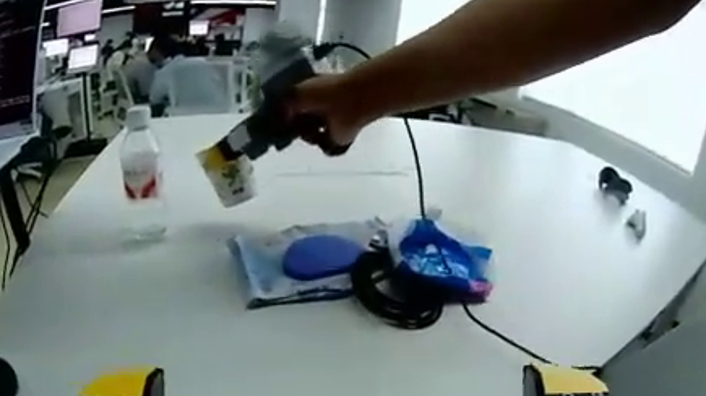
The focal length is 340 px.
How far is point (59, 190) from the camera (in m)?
2.14
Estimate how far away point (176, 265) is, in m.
0.39
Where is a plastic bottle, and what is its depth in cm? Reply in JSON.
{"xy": [138, 151], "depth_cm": 36.7}
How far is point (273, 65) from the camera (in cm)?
32.7
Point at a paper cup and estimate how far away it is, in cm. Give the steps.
Position in the image: (231, 179)
Edge pixels: (211, 182), (251, 162)
Span in pixels = √((251 − 211)² + (182 − 162)²) = 45 px
Actual span ≈ 5.6 cm
Distance = focal length × actual span ÷ span in pixels = 340 × 5.6 ÷ 45 = 42.3 cm
